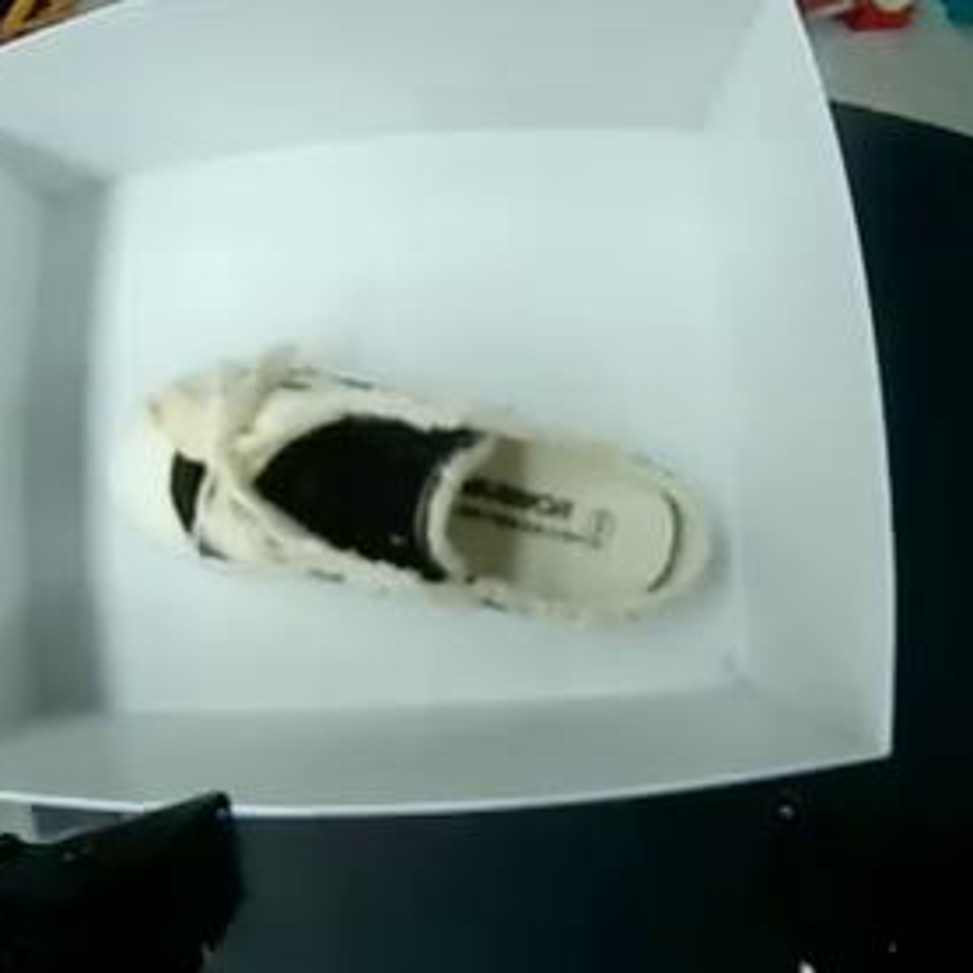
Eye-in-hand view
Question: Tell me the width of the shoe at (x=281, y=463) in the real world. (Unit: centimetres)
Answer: 7.6

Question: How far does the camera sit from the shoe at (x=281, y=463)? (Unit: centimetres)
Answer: 28.2

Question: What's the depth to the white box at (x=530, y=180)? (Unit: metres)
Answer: 0.341

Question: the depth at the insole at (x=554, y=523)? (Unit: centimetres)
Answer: 31.8

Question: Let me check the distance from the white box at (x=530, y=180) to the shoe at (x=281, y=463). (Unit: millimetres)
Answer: 193

